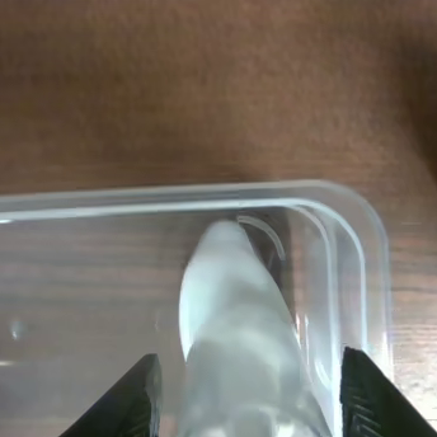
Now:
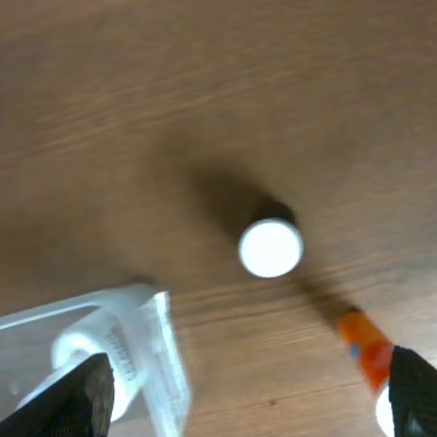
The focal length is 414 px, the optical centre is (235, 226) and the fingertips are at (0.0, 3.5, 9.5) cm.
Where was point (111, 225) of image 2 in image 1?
[240, 96]
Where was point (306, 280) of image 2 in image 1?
out of view
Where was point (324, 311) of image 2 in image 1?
out of view
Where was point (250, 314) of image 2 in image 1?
[424, 289]
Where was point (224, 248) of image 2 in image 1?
[416, 179]
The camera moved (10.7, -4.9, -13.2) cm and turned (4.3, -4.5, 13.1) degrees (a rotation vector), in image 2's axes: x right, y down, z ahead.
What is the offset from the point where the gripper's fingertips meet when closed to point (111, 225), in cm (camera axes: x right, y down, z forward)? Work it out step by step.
Same point in image 1: (240, 96)
Lens distortion: small
Corrected for the turn = (240, 96) rotated by (-4.3, 4.5, -13.1) degrees = (246, 128)
Shift in x = 246 - 111 = 135 px
Pixels from centre = 246 - 235 = 11 px
Depth = (focal length * move right - pixels from centre * move ahead) / shift = (414 * 10.7 - 11 * (-13.2)) / 135 = (4429.8 - (-145.2)) / 135 = 4575 / 135 = 33.9 cm
Right of the camera = (x - centre x) * depth / focal length = (111 - 235) * 33.9 / 414 = -10.2 cm
Down from the camera = (y - centre y) * depth / focal length = (225 - 226) * 33.9 / 414 = -0.1 cm
From the fingertips = (right, down, depth) - fingertips = (-10.2, -0.1, 33.9) - (0.0, 3.5, 9.5) = (-10.2, -3.6, 24.4) cm
If I closed now, would that point be between the fingertips? no
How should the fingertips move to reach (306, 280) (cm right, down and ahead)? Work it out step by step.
Same point in image 1: out of view, so can't triangulate
Estimated depth ≈ 32.9 cm
Right of the camera = (x - centre x) * depth / focal length = (306 - 235) * 32.9 / 414 = 5.6 cm
Down from the camera = (y - centre y) * depth / focal length = (280 - 226) * 32.9 / 414 = 4.3 cm
From the fingertips = (right, down, depth) - fingertips = (5.6, 4.3, 32.9) - (0.0, 3.5, 9.5) = (5.6, 0.8, 23.4) cm
If I closed now, would that point be between the fingertips? no
